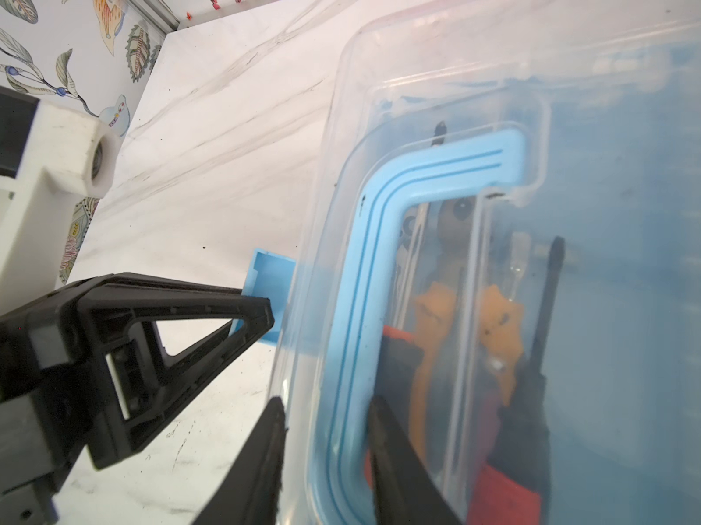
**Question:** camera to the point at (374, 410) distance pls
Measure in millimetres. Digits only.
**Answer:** 88

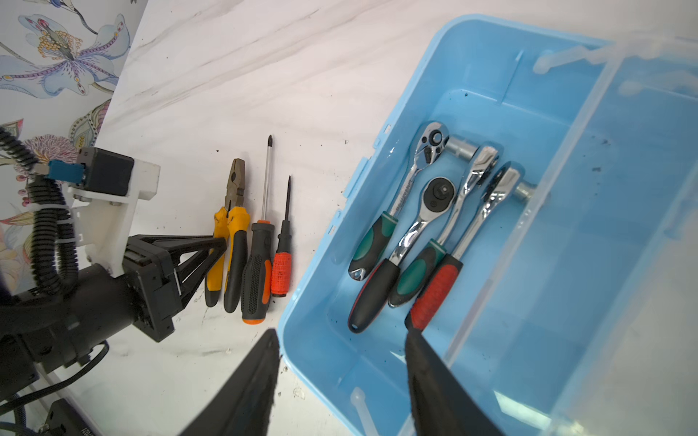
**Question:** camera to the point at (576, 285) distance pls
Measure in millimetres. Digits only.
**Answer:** 179

